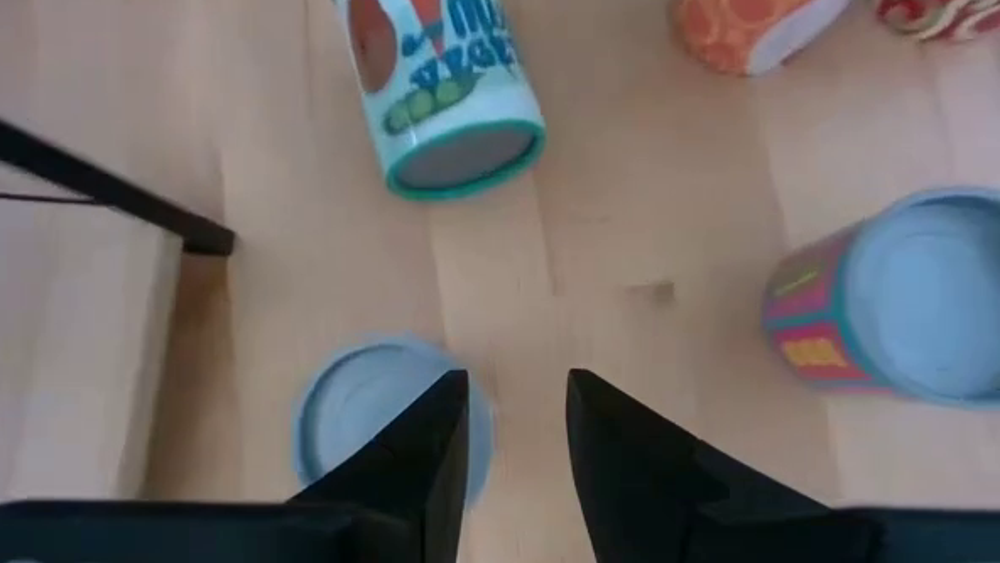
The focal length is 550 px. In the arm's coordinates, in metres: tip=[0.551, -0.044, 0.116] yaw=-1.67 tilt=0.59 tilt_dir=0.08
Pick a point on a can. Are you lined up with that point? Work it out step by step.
Can: pixel (450, 103)
Spot straight below the gripper: (525, 408)
Offset right in the image ~ -0.019 m
Offset up in the image ~ 0.094 m
Image right, in the arm's axes = (cos(yaw), sin(yaw)) = (cos(-1.67), sin(-1.67)) = (-0.099, -0.995)
Image up, in the arm's axes = (-sin(yaw), cos(yaw)) = (0.995, -0.099)
Move = offset right * image right + offset up * image up = -0.019 * (-0.099, -0.995) + 0.094 * (0.995, -0.099) = (0.095, 0.010) m
New position = tip + move = (0.551, -0.044) + (0.095, 0.010) = (0.646, -0.034) m
Length of the move = sqrt(0.095**2 + 0.010**2) = 0.096 m
Lined up (within 0.02 m)? 0.096 >= 0.02, so no
